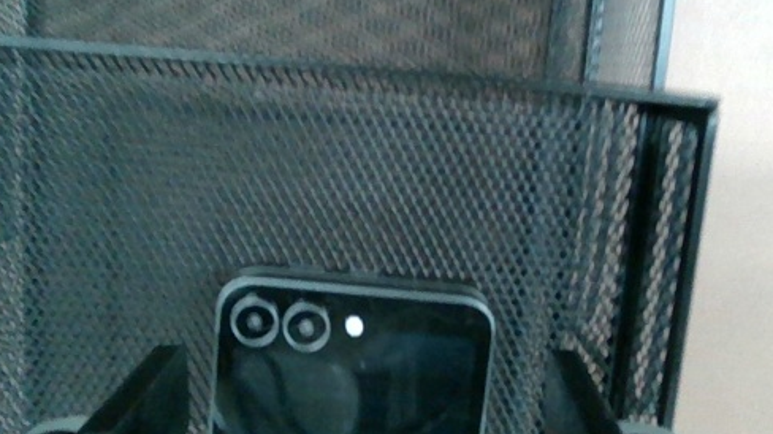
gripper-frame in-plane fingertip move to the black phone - 0.7 cm left / 1.2 cm down
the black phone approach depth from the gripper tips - 1.1 cm
